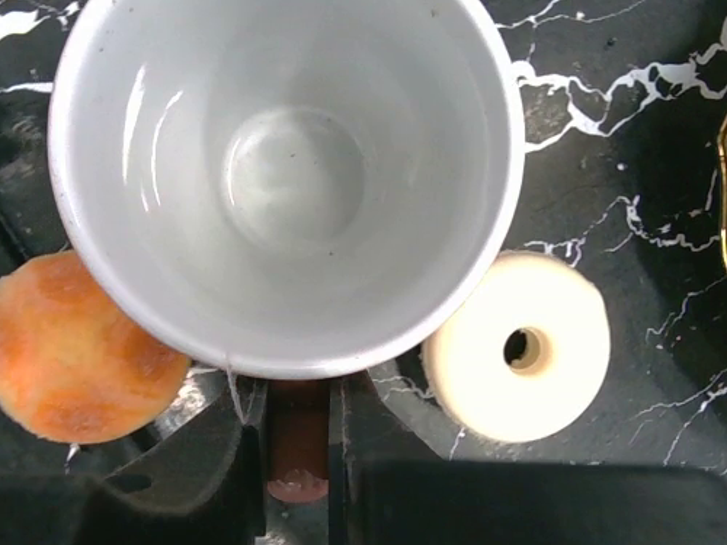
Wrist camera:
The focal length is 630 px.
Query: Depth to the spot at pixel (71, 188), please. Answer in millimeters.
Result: 101 millimeters
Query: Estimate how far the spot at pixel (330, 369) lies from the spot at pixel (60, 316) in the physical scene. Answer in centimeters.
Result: 11.9 centimeters
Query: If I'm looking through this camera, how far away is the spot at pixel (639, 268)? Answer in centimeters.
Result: 26.1 centimeters
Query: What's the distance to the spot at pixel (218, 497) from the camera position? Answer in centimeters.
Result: 6.2 centimeters
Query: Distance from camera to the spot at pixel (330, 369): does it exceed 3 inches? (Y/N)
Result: Y
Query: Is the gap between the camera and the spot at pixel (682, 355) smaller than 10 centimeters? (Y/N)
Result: N
